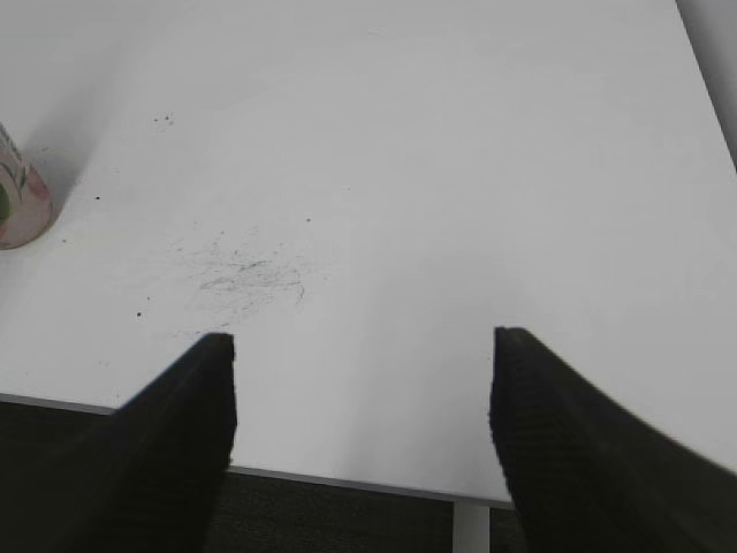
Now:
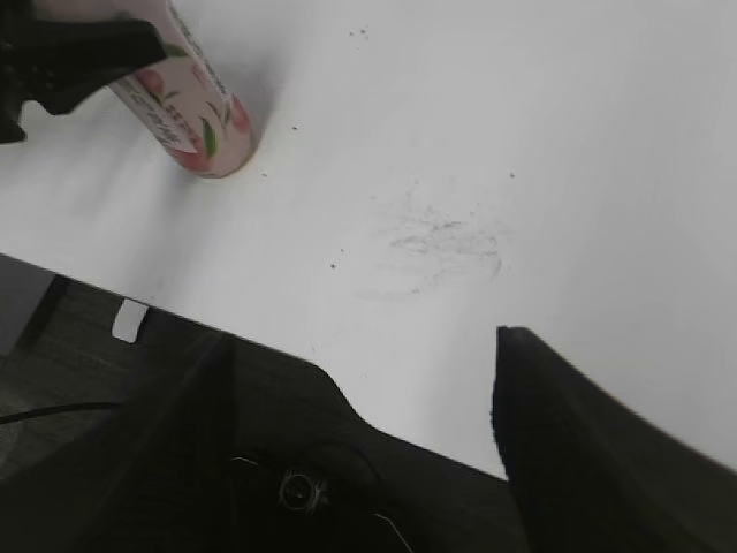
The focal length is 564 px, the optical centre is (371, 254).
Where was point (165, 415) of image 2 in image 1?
on the gripper
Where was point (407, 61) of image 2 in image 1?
[208, 139]
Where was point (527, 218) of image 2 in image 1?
[324, 251]
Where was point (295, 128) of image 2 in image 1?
[98, 198]
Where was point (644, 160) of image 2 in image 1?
[412, 199]
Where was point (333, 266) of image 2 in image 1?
[138, 314]
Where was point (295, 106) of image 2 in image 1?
[98, 179]
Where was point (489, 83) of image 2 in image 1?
[282, 151]
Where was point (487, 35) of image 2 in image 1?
[278, 117]
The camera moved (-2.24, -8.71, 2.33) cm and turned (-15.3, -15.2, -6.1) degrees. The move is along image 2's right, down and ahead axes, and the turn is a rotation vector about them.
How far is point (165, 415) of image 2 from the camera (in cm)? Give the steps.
Same point in image 1: it moves with the camera, so can't triangulate
Depth by eye ~ 8.5 cm
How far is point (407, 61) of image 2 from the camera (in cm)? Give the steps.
Same point in image 1: (208, 139)
Lens distortion: small
With the camera's turn undone = (208, 139) rotated by (15.3, 15.2, 6.1) degrees = (377, -34)
Disparity in y = -34 - 61 = -95 px
Pixels from centre = -34 - 254 = -288 px
Depth = (focal length * move down - pixels from centre * move ahead) / disparity = (564 * (-8.71) - (-288) * 2.33) / (-95) = (-4912.44 - (-671.04)) / (-95) = -4241.4 / (-95) = 44.6 cm
